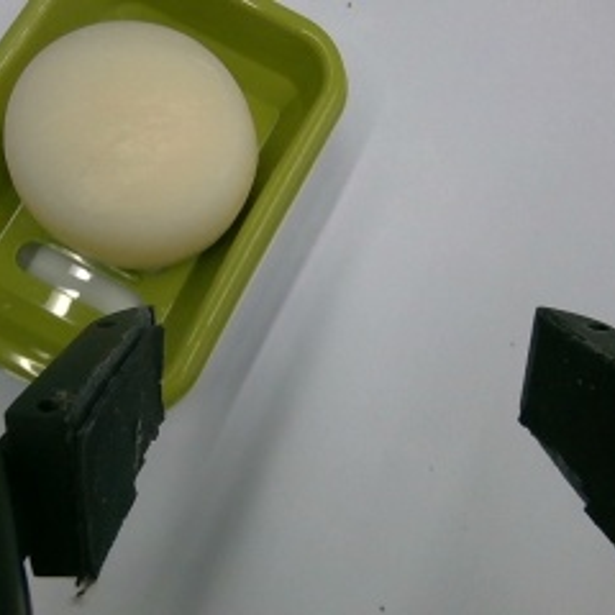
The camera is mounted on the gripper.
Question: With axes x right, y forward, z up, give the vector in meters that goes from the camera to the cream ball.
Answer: (-0.042, 0.141, 0.044)

